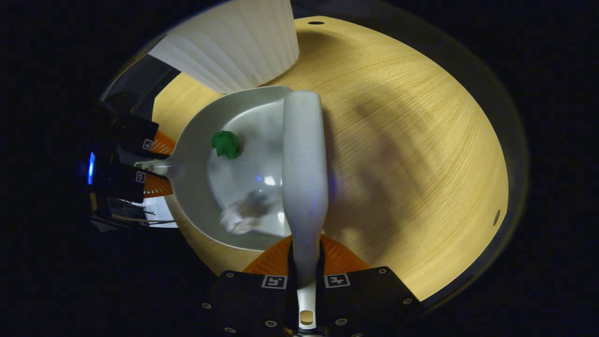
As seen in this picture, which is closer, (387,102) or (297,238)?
(297,238)

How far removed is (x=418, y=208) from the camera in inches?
5.64

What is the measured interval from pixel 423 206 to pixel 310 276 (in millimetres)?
163

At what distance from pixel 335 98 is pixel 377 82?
7.1 cm

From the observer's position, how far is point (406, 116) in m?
0.134

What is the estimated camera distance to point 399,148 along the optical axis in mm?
142

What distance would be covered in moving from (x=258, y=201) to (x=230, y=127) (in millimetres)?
114

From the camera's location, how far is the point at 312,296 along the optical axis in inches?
3.56

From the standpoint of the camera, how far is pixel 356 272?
0.225 feet

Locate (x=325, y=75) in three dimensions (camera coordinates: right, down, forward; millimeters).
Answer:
(38, -161, 154)

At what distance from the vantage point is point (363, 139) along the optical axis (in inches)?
5.92

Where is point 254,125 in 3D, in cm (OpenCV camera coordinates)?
(-5.0, -7.9, 17.0)

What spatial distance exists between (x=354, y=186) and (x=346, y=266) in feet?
0.332

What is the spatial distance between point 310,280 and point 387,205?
0.123 meters

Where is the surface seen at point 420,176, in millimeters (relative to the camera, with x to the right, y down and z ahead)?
(146, -9, 139)

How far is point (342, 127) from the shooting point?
15.4cm

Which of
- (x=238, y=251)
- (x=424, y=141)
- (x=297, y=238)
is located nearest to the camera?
(x=297, y=238)

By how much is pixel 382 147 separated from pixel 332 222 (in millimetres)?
111

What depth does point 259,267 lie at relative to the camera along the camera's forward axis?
0.084 meters

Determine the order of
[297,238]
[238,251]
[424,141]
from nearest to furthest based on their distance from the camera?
[297,238]
[424,141]
[238,251]

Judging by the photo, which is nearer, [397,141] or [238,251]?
[397,141]

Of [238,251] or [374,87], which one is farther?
[238,251]

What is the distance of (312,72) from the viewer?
0.157 m
